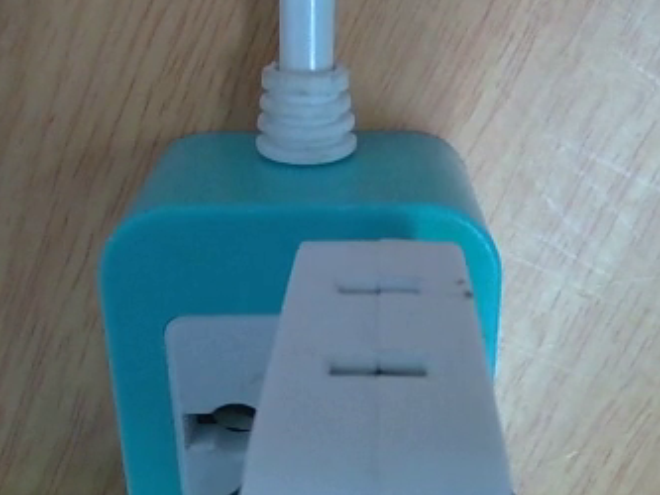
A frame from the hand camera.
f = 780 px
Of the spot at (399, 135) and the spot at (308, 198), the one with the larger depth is the spot at (399, 135).
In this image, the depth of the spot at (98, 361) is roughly 133 millimetres.
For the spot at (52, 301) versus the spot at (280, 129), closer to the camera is the spot at (280, 129).
